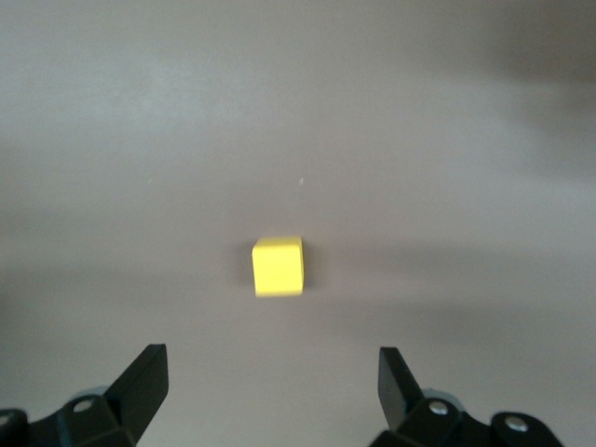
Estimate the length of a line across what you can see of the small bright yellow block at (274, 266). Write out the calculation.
Physical span ≈ 5.0 cm
Opposite edges: (254, 268), (303, 265)
Apparent span = √((303 - 254)² + (268 - 265)²) = 49 px
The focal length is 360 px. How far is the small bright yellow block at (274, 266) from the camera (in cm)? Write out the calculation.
Depth = focal length · physical span / apparent span = 360 · 5.0 / 49 = 36.7 cm
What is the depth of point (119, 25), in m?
0.384
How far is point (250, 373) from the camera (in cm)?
44.9
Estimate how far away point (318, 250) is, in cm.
42.0
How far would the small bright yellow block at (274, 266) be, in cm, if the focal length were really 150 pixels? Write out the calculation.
Depth = focal length · physical span / apparent span = 150 · 5.0 / 49 = 15.3 cm
